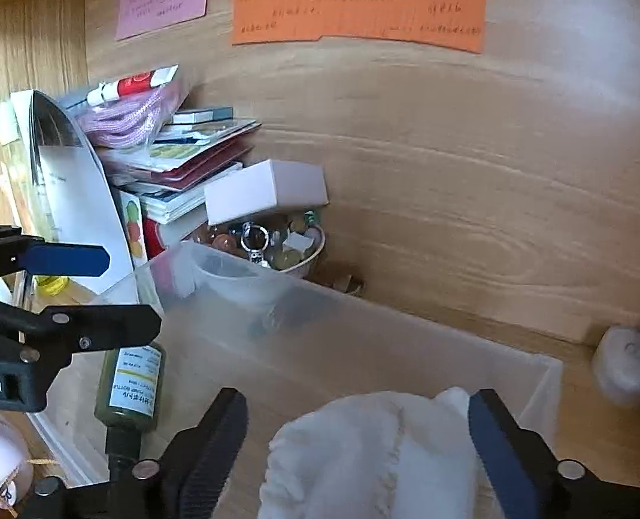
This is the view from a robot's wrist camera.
**Question:** Estimate the extra distance from the camera to the surface at x=569, y=401 compared with the surface at x=491, y=440. (Unit: mm) Answer in JSON.
**Answer:** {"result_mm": 126}

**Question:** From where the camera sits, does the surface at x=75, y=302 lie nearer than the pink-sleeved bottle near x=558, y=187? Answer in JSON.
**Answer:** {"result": null}

**Question:** How far is the white cloth drawstring pouch near x=380, y=497 from where the picture was taken? (Unit: mm) Answer in JSON.
**Answer:** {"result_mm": 124}

